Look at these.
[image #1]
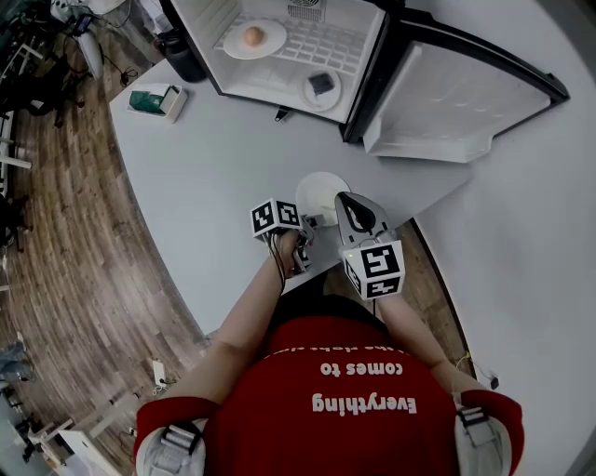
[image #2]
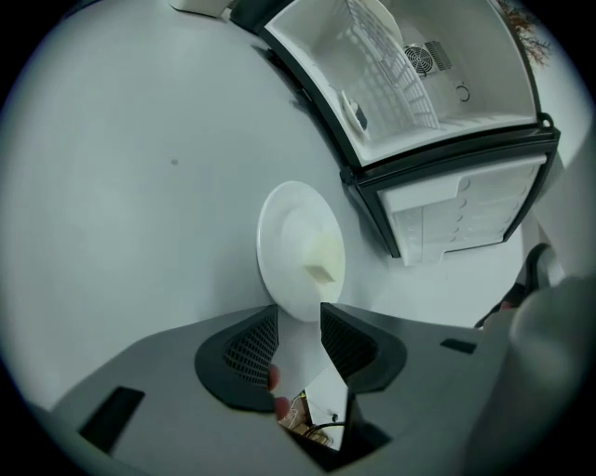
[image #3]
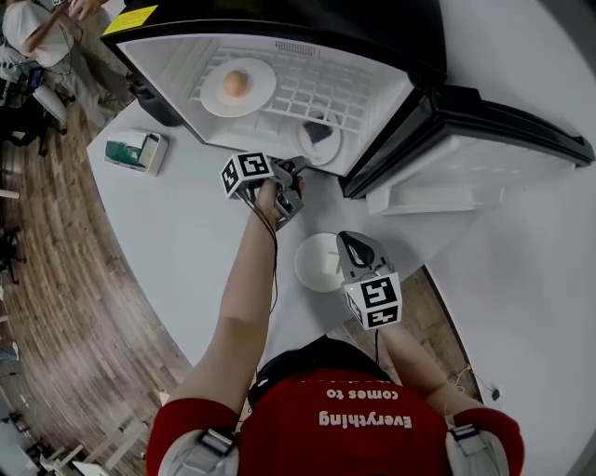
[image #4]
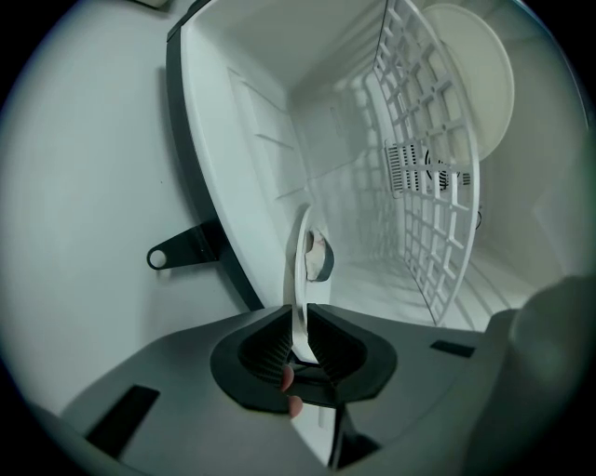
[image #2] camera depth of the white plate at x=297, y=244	14.4 cm
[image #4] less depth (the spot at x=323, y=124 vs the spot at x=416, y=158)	The spot at x=416, y=158
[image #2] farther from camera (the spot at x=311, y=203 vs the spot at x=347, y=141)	The spot at x=347, y=141
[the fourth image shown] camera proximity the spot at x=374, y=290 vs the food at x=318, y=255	The food at x=318, y=255
